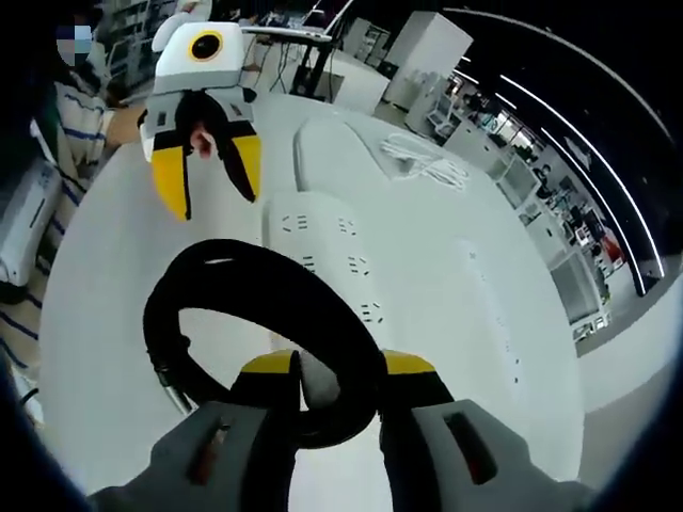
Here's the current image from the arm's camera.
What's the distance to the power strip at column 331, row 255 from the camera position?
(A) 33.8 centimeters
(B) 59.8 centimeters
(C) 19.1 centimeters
(C) 19.1 centimeters
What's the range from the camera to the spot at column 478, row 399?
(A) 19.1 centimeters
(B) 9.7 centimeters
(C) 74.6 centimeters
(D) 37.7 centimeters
(A) 19.1 centimeters
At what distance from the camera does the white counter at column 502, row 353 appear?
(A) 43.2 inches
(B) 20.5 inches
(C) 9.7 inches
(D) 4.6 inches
(C) 9.7 inches
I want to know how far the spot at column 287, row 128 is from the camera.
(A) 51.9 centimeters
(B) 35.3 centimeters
(B) 35.3 centimeters
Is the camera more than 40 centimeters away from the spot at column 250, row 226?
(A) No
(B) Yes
(A) No
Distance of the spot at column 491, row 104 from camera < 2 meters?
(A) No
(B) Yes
(A) No
